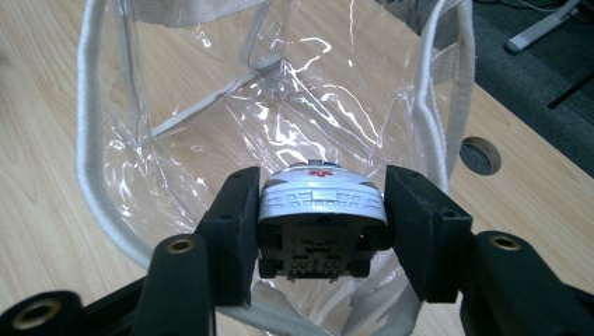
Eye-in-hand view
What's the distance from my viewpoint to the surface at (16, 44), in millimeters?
344 millimeters.
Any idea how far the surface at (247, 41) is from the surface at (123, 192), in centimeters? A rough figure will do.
About 19 centimeters, straight-line.
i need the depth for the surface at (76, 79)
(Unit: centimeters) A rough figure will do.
Around 33 centimeters.
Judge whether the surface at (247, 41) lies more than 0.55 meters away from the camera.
No.
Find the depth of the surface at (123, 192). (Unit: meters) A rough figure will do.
That's 0.28 meters.
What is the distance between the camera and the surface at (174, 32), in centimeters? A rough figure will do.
The depth is 37 centimeters.
